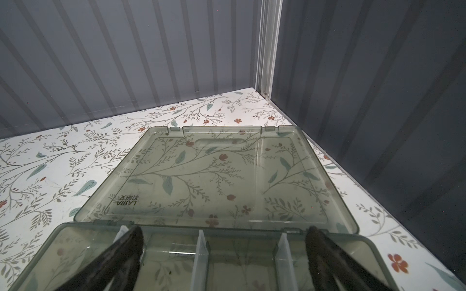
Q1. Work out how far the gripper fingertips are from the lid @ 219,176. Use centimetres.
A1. 16.4

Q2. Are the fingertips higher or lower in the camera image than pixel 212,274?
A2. higher

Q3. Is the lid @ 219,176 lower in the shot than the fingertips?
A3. no

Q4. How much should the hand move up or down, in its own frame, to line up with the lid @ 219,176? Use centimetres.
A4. 7.5 down

